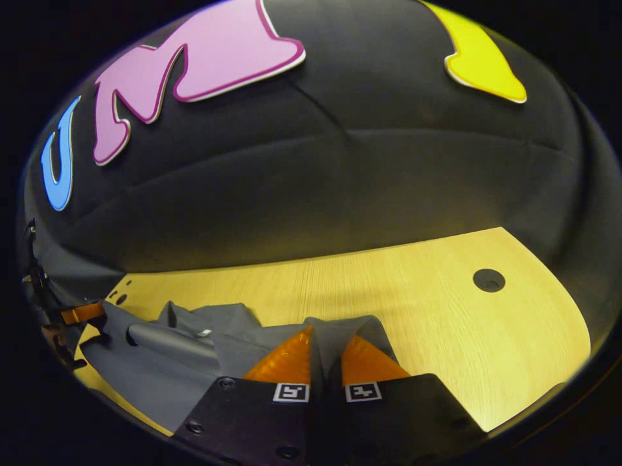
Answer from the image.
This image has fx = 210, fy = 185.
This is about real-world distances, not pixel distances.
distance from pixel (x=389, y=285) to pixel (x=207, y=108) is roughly 35.3 cm
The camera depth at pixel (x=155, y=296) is 37.7 cm.
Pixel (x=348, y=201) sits 27.7 cm from the camera.
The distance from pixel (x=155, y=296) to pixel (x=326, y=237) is 43.7 cm.
